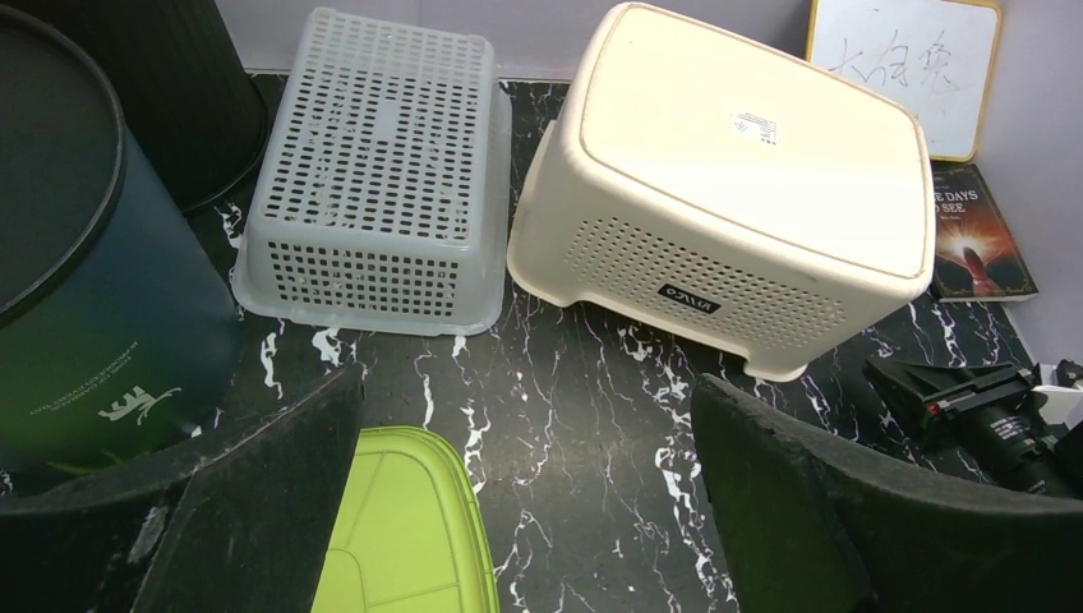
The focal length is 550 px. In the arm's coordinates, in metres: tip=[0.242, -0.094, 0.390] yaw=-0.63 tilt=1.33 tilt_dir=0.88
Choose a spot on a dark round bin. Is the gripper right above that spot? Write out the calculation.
Dark round bin: at (118, 312)
Spot straight below the gripper: (443, 506)
Gap right in the image ≈ -0.198 m
Gap up in the image ≈ 0.085 m
Image right, in the arm's axes = (cos(yaw), sin(yaw)) = (cos(-0.63), sin(-0.63)) = (0.808, -0.589)
Image up, in the arm's axes = (-sin(yaw), cos(yaw)) = (0.589, 0.808)
Move = gap right × image right + gap up × image up = -0.198 × (0.808, -0.589) + 0.085 × (0.589, 0.808) = (-0.110, 0.185) m
Goal = tip + move = (0.242, -0.094) + (-0.110, 0.185) = (0.132, 0.091) m
Length of the move = √((-0.110)² + 0.185²) = 0.215 m
Lined up (within 0.02 m)? 0.215 ≥ 0.02, so no
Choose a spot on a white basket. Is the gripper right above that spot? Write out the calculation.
White basket: at (373, 245)
Spot straight below the gripper: (443, 506)
Gap right in the image ≈ -0.076 m
Gap up in the image ≈ 0.206 m
Image right, in the arm's axes = (cos(yaw), sin(yaw)) = (cos(-0.63), sin(-0.63)) = (0.808, -0.589)
Image up, in the arm's axes = (-sin(yaw), cos(yaw)) = (0.589, 0.808)
Move = gap right × image right + gap up × image up = -0.076 × (0.808, -0.589) + 0.206 × (0.589, 0.808) = (0.060, 0.211) m
Goal = tip + move = (0.242, -0.094) + (0.060, 0.211) = (0.302, 0.117) m
Length of the move = √(0.060² + 0.211²) = 0.219 m
Lined up (within 0.02 m)? 0.219 ≥ 0.02, so no
